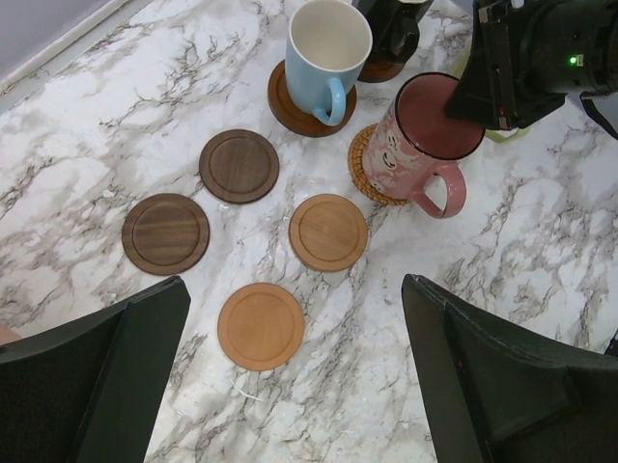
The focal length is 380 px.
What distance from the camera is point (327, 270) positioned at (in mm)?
419

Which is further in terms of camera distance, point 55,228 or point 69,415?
point 55,228

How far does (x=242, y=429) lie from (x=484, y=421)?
352 mm

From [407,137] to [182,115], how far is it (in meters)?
0.264

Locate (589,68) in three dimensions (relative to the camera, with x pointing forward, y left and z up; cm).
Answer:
(22.5, -16.6, 10.1)

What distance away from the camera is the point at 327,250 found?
42.4cm

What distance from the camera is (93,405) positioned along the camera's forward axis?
85 millimetres

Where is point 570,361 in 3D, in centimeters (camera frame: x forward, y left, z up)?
(6.4, -4.4, -2.1)

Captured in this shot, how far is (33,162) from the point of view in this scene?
40.2 centimetres

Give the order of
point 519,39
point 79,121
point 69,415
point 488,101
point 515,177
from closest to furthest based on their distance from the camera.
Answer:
point 69,415
point 519,39
point 488,101
point 79,121
point 515,177

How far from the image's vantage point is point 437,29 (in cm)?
52.1

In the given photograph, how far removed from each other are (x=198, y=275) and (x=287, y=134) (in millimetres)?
194

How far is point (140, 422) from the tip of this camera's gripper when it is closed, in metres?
0.069

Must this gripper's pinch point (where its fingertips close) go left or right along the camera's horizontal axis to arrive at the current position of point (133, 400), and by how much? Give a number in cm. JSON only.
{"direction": "left", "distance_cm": 4.2}

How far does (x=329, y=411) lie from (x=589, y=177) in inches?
18.09

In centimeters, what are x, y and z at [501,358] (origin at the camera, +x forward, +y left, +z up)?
(7.4, -3.7, -2.4)

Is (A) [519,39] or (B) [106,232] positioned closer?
(A) [519,39]

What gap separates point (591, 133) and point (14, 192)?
0.723 m

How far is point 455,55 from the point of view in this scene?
1.693 feet

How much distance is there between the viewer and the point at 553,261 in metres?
0.473

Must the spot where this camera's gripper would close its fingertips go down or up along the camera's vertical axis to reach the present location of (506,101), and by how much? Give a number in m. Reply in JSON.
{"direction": "up", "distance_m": 0.118}

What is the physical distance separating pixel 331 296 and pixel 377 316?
56 mm

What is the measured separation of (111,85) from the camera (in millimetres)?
433

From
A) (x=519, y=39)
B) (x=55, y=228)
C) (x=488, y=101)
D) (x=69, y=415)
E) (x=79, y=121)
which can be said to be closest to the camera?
(x=69, y=415)

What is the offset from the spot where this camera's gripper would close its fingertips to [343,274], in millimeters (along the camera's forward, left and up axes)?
(279, -42, -24)

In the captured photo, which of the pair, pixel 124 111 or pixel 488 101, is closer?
pixel 488 101

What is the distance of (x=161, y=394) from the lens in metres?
0.124
